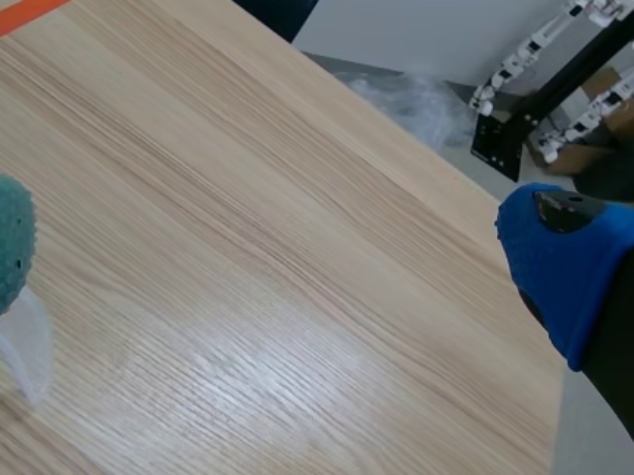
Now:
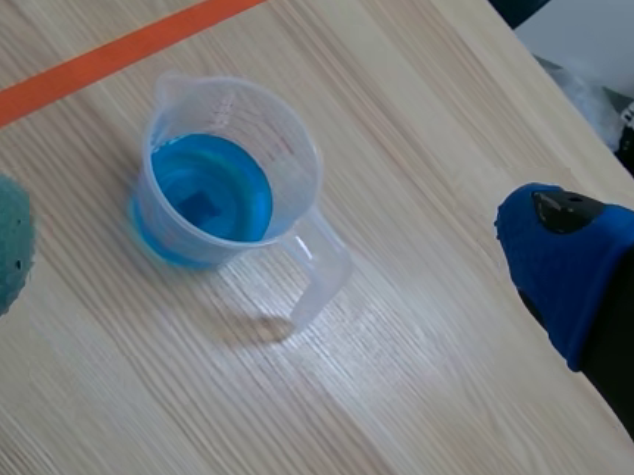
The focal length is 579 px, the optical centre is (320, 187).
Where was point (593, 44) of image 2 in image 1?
[423, 44]
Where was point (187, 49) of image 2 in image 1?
out of view
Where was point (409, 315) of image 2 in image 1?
[188, 347]
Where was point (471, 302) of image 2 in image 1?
[263, 315]
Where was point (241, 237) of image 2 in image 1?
out of view
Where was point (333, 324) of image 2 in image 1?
[89, 380]
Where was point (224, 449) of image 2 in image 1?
out of view
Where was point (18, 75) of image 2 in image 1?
out of view
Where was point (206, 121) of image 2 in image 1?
out of view
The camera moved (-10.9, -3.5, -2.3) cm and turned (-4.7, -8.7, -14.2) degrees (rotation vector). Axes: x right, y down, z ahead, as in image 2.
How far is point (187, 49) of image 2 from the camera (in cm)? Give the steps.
Match in image 1: out of view, so can't triangulate
Depth ≈ 40.2 cm
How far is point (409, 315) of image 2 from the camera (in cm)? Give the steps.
Match in image 1: (188, 347)
Lens distortion: small
Without the rotation = (188, 347) rotated by (4.7, 8.7, 14.2) degrees = (251, 269)
Shift in x = 251 − 409 = -158 px
Pixels from centre = 251 − 320 = -69 px
Depth = (focal length × move right − pixels from centre × move ahead) / shift = (579 × (-10.9) − (-69) × (-2.3)) / (-158) = (-6311.1 − 158.7) / (-158) = -6469.8 / (-158) = 40.9 cm
